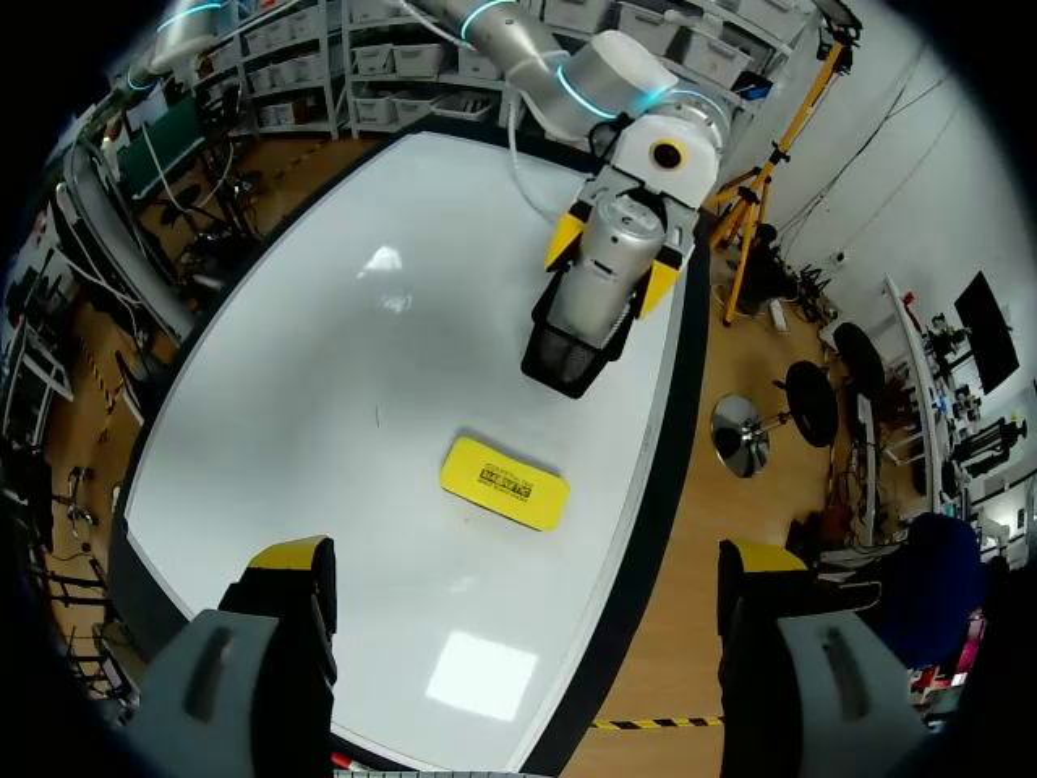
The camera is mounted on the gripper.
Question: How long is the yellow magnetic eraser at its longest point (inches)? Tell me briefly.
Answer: In real life, the yellow magnetic eraser is about 4.3 inches long.

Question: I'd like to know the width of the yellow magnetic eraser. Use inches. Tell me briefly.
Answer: The real-world width of the yellow magnetic eraser is close to 1.9 inches.

